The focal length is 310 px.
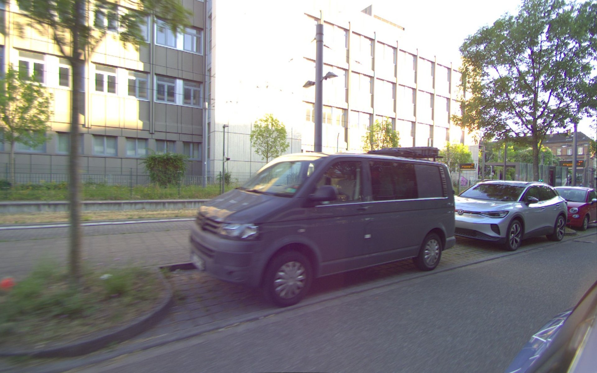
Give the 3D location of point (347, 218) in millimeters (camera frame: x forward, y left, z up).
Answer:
(4184, -719, -471)

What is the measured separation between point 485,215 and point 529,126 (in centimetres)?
589

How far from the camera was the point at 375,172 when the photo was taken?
4.73 meters

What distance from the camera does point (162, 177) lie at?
22.3m

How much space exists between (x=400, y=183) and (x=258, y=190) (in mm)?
2227

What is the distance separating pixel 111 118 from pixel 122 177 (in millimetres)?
4418

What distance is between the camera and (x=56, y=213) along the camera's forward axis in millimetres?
12699

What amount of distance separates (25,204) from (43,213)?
1.21 metres

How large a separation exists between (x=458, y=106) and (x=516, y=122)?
2.10m

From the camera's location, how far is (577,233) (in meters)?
9.62

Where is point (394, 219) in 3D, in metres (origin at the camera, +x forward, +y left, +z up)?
(4.70, -1.52, -0.53)

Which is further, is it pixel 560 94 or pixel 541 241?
pixel 560 94

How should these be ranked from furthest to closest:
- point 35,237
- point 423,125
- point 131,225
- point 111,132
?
1. point 423,125
2. point 111,132
3. point 131,225
4. point 35,237

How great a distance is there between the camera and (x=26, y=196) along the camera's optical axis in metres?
15.5

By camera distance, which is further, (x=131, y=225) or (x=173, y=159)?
(x=173, y=159)

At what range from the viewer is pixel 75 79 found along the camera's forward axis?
3.45 meters

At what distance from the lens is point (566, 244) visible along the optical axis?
7904 millimetres

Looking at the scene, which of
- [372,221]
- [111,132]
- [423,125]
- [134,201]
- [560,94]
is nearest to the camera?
[372,221]

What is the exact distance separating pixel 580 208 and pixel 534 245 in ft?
16.2

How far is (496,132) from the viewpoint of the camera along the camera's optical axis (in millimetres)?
11036

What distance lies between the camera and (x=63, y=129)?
22.4 meters

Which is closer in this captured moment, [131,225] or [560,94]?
[131,225]

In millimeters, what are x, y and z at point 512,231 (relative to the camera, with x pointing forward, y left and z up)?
(7030, -4957, -1054)
